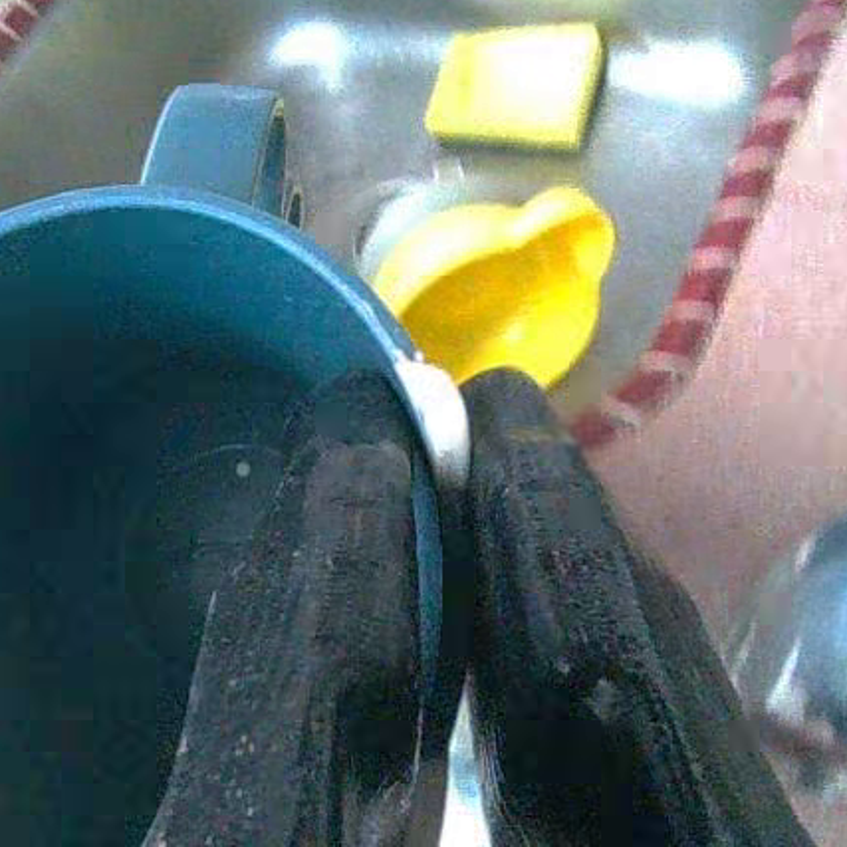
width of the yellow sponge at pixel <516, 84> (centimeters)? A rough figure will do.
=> 10
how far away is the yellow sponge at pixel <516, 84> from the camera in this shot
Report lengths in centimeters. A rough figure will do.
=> 46
